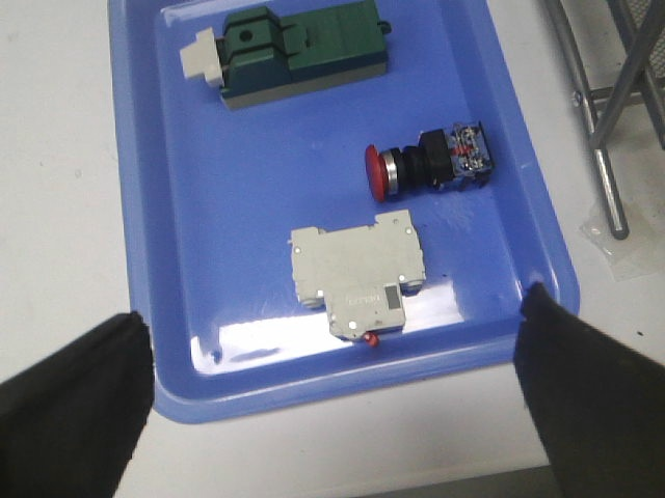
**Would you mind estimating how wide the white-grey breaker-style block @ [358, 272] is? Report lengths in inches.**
Around 3.0 in.

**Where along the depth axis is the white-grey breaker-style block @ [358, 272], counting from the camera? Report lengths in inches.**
Around 11.7 in.

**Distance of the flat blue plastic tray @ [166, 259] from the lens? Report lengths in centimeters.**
Around 33.7 cm.

